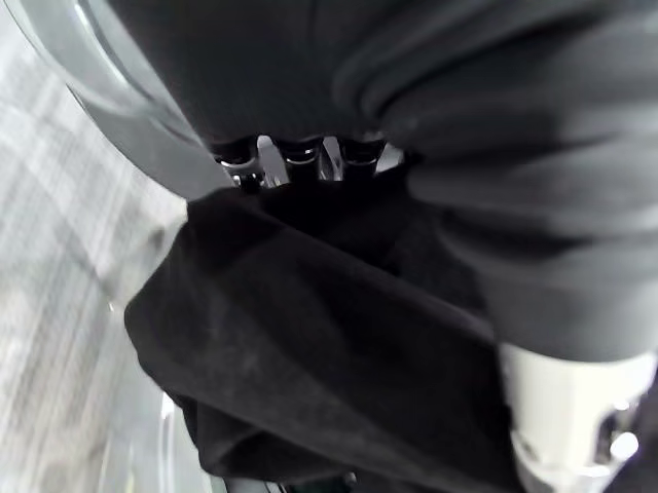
Prompt: How far off is pixel <173, 73> from whoever took this picture? Roughly is fine. Spell it out.
Response: Seven centimetres

Prompt: Pixel <222, 80> vs pixel <100, 250>, which is nearer the lens?
Response: Pixel <222, 80>

Prompt: Tell me how far into the scene pixel <525, 364> sits, measured from the camera. Roughly is fine. Spell it out.
Response: Eight centimetres

Prompt: How far away does pixel <313, 97> sit from the point where this was shot? Roughly is fine. Spell it out.
Response: Seven centimetres

Prompt: please estimate depth for pixel <175, 47>
Roughly is fine. Spell it out.
Response: Seven centimetres

Prompt: Give me the range from the camera to pixel <568, 288>. Roughly is fine. Spell it out.
Response: Six centimetres

